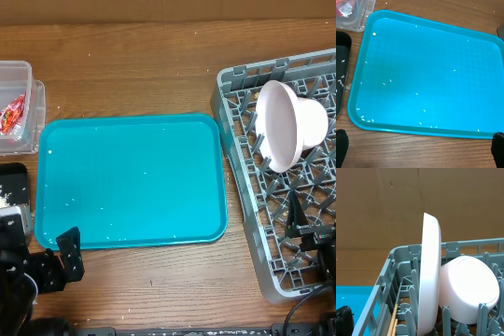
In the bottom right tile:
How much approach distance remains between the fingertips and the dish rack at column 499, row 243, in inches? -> 11.9 in or so.
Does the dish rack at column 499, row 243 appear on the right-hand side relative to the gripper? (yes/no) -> yes
